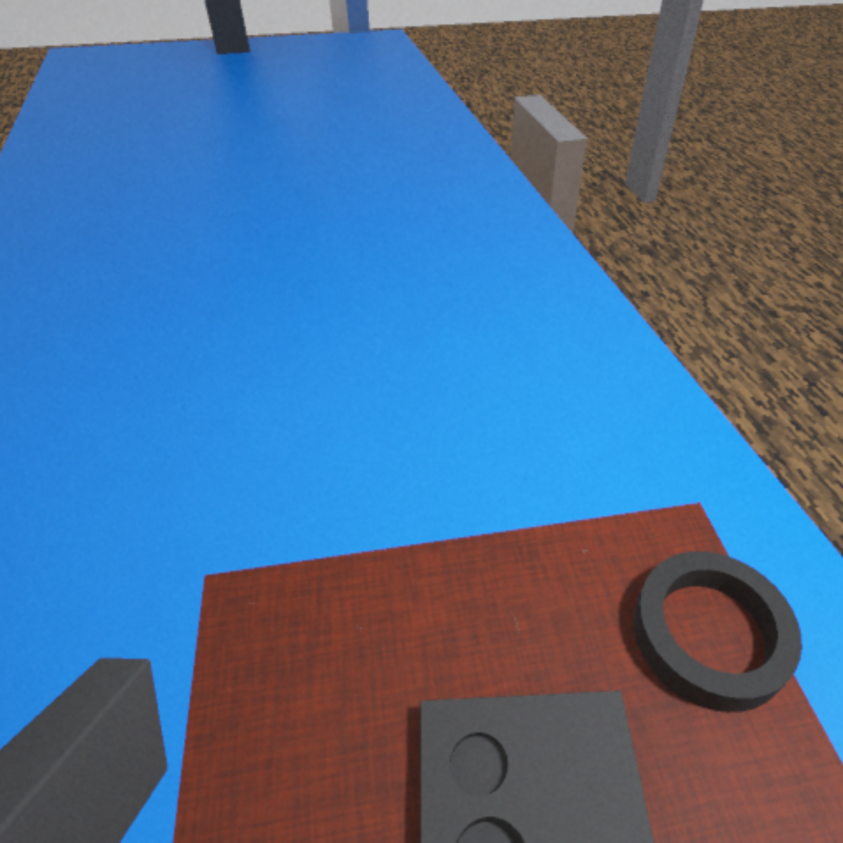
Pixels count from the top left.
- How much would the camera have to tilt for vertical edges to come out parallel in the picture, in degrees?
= 45
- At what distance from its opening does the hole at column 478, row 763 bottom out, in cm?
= 0.7
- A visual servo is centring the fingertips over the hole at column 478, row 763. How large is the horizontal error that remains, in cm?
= 8.9
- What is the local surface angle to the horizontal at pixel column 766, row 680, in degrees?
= 1
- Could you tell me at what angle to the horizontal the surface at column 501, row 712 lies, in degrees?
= 0
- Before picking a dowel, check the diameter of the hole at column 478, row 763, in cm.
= 3.4
